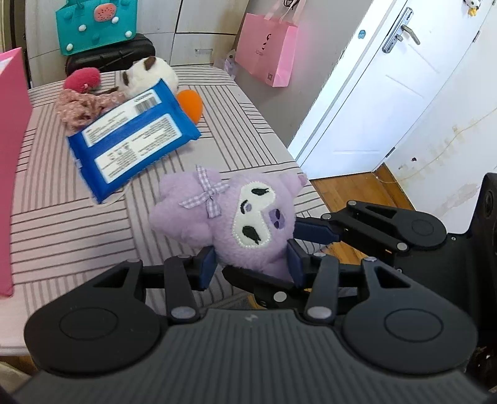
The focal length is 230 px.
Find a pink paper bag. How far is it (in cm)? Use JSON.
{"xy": [268, 39], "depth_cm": 78.3}
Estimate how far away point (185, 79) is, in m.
0.373
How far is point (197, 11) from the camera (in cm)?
81.5
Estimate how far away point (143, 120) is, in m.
0.213
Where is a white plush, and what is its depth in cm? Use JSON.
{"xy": [143, 75], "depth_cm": 24.1}
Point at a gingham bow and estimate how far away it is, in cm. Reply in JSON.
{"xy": [209, 192], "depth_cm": 15.2}
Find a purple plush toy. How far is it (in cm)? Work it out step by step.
Pixel: (245, 215)
Opposite edges: (156, 204), (293, 226)
Size in pixels = sqrt((293 - 156)^2 + (226 - 204)^2) = 139 px
Actual size: about 9.7 cm
Depth = focal length * actual size / size in pixels = 230 * 9.7 / 139 = 16.1 cm
